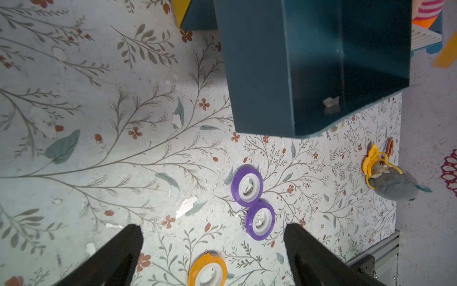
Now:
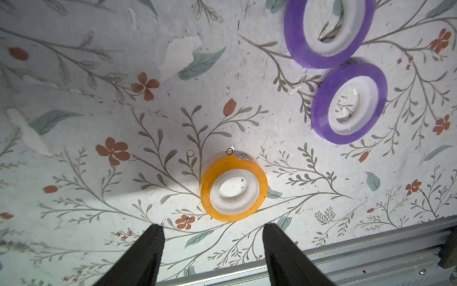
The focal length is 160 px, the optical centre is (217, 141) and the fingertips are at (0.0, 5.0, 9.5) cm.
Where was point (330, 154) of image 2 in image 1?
[256, 245]
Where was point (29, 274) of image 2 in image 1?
out of view
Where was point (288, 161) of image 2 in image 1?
[236, 253]
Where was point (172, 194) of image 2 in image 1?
out of view
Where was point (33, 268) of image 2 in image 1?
out of view
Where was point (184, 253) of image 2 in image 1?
out of view
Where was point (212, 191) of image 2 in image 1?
[196, 281]
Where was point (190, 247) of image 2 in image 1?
out of view
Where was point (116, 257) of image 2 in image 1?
out of view
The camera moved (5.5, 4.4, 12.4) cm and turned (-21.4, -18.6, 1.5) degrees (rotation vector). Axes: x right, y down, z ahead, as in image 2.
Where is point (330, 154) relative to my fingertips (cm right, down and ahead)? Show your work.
Same point in image 1: (256, 245)
Lens distortion: small, but non-square pixels can throw off triangulation
Depth ~ 13.7 cm
Right of the camera = (x - centre x) * depth / focal length = (330 - 217) * 13.7 / 160 = 9.7 cm
Down from the camera = (y - centre y) * depth / focal length = (154 - 141) * 13.7 / 160 = 1.1 cm
Offset = (right, down, depth) - fingertips = (9.7, 1.1, 13.7) - (0.0, 5.0, 9.5) = (9.7, -3.9, 4.2) cm
Would closing now pinch that exact spot? no
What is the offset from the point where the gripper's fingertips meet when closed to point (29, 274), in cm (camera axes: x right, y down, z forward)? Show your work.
Same point in image 1: out of view, so can't triangulate
Depth ~ 13.4 cm
Right of the camera ~ -15.8 cm
Down from the camera ~ 10.6 cm
Offset = (right, down, depth) - fingertips = (-15.8, 10.6, 13.4) - (0.0, 5.0, 9.5) = (-15.8, 5.6, 3.9) cm
Would closing now pinch that exact spot? no
